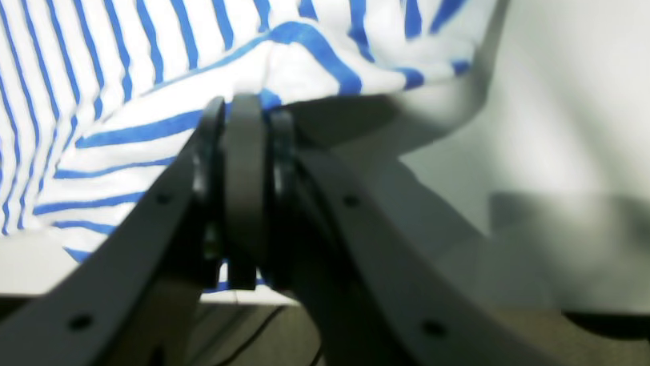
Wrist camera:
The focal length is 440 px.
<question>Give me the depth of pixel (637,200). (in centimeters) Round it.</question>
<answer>Roughly 16 cm.</answer>
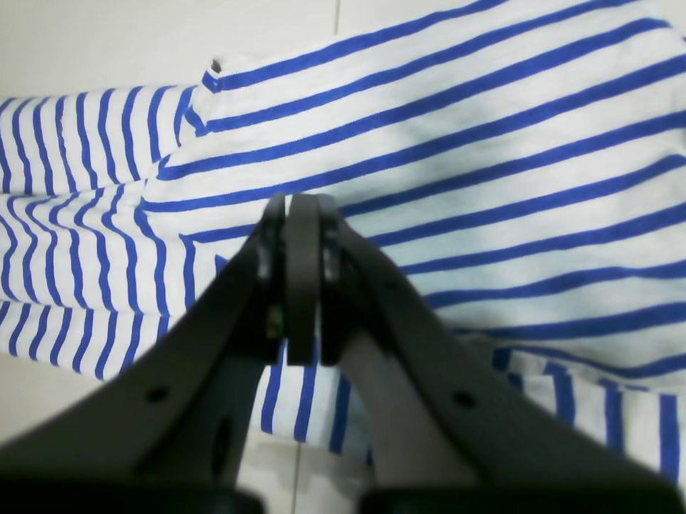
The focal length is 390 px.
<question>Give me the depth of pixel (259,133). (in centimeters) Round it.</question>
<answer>Roughly 21 cm.</answer>
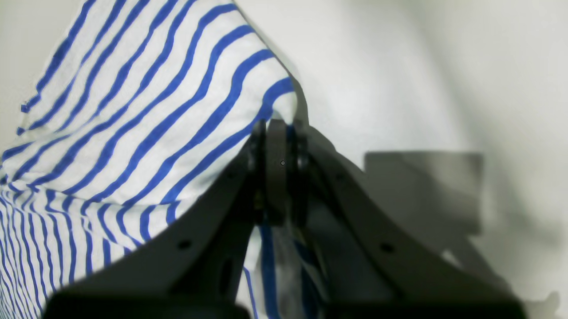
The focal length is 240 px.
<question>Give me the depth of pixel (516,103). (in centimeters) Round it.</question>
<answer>Roughly 10 cm.</answer>
